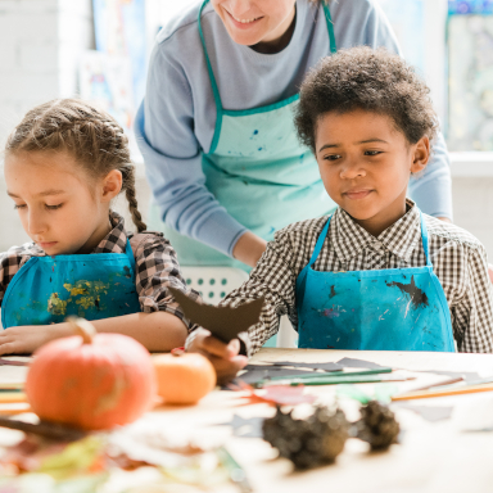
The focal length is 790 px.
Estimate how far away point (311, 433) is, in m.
0.646
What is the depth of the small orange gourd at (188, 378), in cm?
83.4
